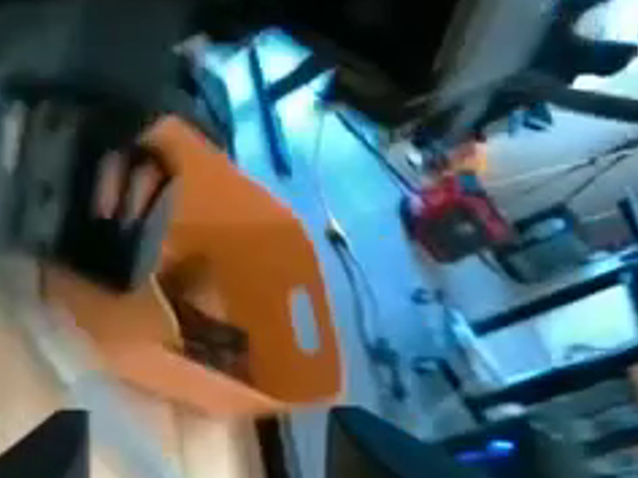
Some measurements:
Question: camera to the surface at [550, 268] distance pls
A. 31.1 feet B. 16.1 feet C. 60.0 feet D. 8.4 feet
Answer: B

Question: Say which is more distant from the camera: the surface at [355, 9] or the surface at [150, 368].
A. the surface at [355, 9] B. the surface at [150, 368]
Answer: B

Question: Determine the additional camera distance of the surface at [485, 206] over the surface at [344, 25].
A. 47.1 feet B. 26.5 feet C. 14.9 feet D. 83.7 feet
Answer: C

